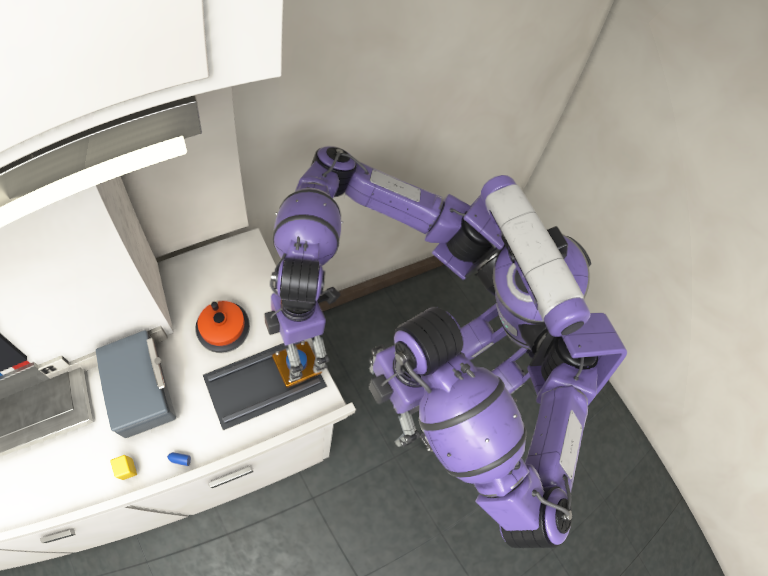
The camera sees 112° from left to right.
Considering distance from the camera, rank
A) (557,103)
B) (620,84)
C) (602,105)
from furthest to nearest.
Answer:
1. (557,103)
2. (602,105)
3. (620,84)

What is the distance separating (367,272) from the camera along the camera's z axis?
2082 millimetres

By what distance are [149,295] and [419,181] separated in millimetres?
1236

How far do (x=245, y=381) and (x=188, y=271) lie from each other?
38.2cm

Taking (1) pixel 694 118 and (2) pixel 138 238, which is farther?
(1) pixel 694 118

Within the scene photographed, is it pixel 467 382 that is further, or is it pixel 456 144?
pixel 456 144

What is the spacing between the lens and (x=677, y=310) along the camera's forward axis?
1546mm

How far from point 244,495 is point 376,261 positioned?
1.32m

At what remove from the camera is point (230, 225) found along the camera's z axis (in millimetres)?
1078

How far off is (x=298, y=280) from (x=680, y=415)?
216.0 centimetres

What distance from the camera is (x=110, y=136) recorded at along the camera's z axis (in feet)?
0.93

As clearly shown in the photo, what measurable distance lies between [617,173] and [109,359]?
211.9 cm

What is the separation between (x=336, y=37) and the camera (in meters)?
0.94

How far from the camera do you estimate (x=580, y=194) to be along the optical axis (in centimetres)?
187.8

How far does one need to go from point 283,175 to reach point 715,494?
2.73 metres

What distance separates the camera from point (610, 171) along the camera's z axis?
5.443ft

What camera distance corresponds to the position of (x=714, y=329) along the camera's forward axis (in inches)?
54.04

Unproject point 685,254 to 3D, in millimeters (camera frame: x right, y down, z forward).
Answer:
(1387, -154, 1430)

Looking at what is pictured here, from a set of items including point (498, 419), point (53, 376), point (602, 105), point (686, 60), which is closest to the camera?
point (498, 419)

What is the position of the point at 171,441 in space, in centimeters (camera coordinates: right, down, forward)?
(-48.7, 35.2, 76.1)

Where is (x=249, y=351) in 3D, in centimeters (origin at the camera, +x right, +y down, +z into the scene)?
(-33.3, 15.7, 92.3)

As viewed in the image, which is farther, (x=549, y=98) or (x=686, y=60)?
(x=549, y=98)

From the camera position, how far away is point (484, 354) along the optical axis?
206.4 centimetres
